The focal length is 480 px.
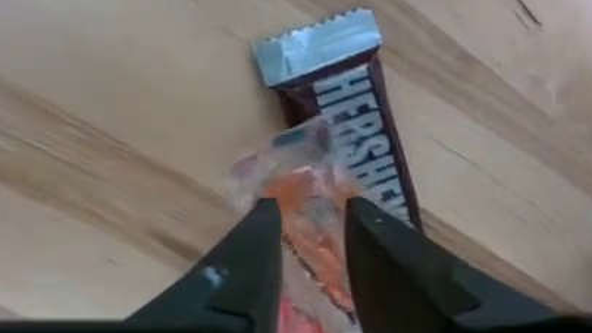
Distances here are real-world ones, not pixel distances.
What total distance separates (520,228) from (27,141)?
0.474 feet

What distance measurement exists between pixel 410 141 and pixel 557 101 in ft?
0.150

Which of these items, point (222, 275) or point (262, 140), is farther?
point (262, 140)

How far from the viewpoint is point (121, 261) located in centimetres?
13.3

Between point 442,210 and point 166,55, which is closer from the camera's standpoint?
point 166,55

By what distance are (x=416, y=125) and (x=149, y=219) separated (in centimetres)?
7.9

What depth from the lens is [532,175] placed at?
147mm

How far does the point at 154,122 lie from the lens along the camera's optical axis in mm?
123

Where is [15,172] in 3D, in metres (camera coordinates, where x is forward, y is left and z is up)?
(0.120, 0.072, -0.002)

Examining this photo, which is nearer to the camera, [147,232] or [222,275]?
[222,275]

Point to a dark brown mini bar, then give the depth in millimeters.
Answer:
[353, 122], 125 millimeters

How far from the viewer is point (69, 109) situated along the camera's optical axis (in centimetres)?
11.8

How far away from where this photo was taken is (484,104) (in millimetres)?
137

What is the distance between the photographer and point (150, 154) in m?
0.125

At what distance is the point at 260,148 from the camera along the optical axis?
130 millimetres

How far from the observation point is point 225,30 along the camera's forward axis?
4.66 inches

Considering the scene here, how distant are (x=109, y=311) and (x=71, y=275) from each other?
15mm

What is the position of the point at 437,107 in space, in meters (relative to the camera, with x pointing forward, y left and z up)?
(0.135, -0.039, 0.017)

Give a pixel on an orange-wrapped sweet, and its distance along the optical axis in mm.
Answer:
(307, 307), 144 mm
